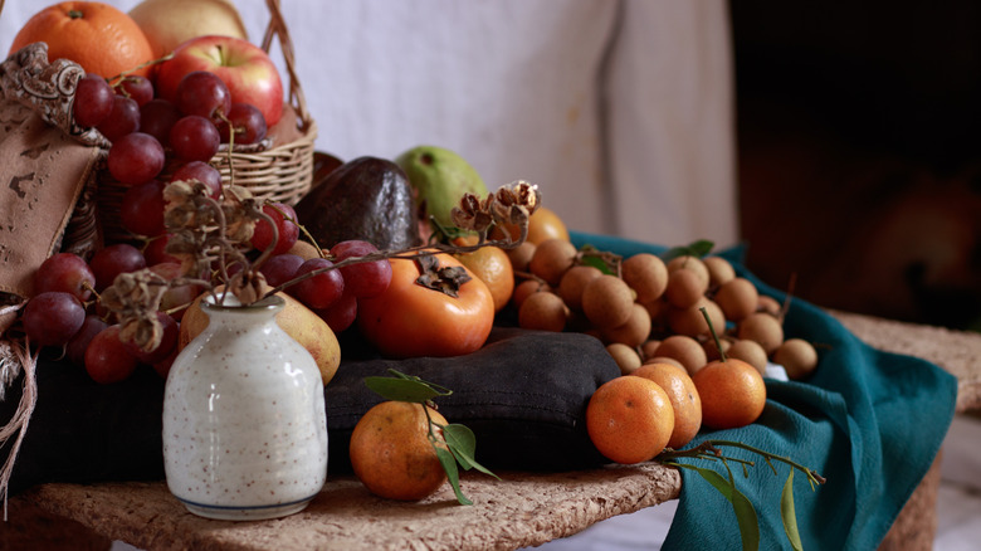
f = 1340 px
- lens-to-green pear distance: 98 centimeters
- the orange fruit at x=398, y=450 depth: 64 centimeters
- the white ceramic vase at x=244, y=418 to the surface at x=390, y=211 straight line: 26 centimeters
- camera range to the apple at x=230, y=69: 84 centimeters
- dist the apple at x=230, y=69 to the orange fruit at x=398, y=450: 32 centimeters
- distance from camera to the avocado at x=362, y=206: 82 centimeters
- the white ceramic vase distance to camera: 60 centimeters
